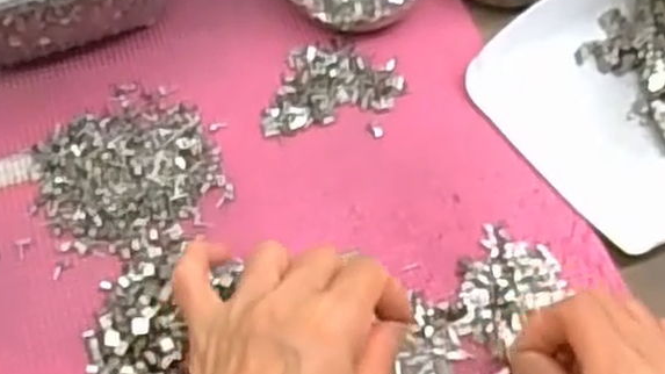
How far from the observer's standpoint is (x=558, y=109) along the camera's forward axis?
1.660 feet

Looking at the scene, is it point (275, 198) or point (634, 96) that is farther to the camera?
point (634, 96)

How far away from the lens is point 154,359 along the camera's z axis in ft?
1.345

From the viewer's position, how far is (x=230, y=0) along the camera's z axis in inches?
21.24

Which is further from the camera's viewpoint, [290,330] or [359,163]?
[359,163]

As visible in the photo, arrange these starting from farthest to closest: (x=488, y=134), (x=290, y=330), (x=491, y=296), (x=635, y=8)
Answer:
1. (x=635, y=8)
2. (x=488, y=134)
3. (x=491, y=296)
4. (x=290, y=330)

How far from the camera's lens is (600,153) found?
49.1 cm

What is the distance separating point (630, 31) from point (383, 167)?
18.3cm

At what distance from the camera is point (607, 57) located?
0.524 metres

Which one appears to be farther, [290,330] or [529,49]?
[529,49]

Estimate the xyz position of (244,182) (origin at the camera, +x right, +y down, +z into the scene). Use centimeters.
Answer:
(-4.7, -0.3, 46.8)

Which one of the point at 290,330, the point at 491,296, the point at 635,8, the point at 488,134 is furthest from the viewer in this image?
the point at 635,8

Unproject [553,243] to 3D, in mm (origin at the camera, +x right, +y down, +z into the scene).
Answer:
(114, 29, 458)

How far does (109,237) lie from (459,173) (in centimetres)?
18.5

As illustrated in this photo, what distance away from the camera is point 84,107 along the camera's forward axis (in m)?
0.488

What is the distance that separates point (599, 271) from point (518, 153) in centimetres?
7.8

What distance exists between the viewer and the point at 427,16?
53.6 centimetres

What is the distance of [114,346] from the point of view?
41.1cm

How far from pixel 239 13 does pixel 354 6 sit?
7.6cm

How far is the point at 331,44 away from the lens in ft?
1.710

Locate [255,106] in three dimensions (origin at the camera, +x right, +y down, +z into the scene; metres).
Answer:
(-0.043, -0.046, 0.496)

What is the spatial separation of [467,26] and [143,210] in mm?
225

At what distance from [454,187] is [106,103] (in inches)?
7.78
